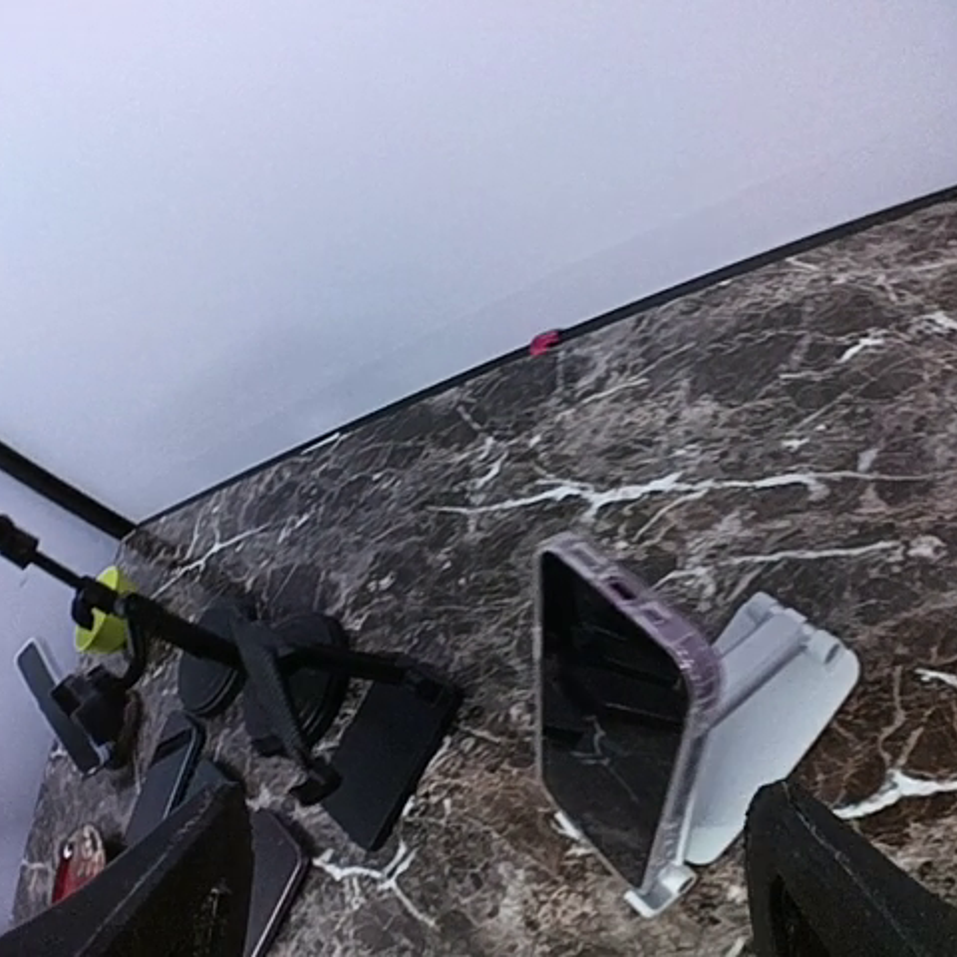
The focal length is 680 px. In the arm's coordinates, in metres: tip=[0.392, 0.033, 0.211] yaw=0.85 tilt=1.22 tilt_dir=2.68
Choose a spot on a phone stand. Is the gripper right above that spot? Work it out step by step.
Phone stand: pixel (790, 672)
Going straight down, the gripper lands at: (800, 877)
Offset right in the image: about 0.016 m
Offset up in the image: about 0.079 m
Image right, in the arm's axes = (cos(yaw), sin(yaw)) = (cos(0.85), sin(0.85)) = (0.660, 0.751)
Image up, in the arm's axes = (-sin(yaw), cos(yaw)) = (-0.751, 0.660)
Move = offset right * image right + offset up * image up = 0.016 * (0.660, 0.751) + 0.079 * (-0.751, 0.660) = (-0.049, 0.064) m
Target = tip + move = (0.392, 0.033) + (-0.049, 0.064) = (0.343, 0.097) m
Distance to move = sqrt((-0.049)^2 + 0.064^2) = 0.081 m
Lined up (within 0.02 m)? 0.081 >= 0.02, so no
